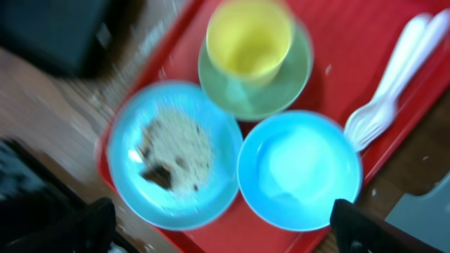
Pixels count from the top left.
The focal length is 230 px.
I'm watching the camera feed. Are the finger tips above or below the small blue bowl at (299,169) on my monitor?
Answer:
The finger tips appear below the small blue bowl at (299,169) in the photo.
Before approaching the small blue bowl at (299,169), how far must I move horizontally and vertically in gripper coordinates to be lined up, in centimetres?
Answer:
It's 8.9 cm to the right and 8.7 cm down in the gripper's frame.
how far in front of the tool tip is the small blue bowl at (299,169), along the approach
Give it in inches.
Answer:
6.0 in ahead.
